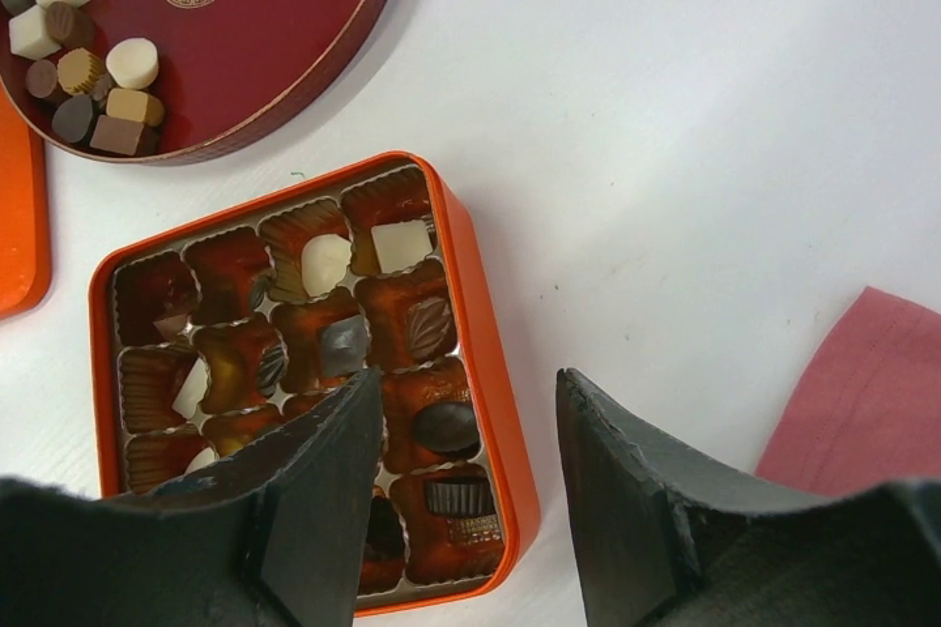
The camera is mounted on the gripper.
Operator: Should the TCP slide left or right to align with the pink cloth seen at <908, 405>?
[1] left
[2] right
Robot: 2
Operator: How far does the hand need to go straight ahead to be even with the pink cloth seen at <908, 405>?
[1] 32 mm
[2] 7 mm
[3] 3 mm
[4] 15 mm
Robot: 1
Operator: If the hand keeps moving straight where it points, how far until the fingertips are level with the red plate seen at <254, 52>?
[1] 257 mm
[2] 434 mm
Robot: 1
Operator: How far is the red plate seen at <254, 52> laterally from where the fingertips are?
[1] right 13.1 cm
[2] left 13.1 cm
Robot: 2
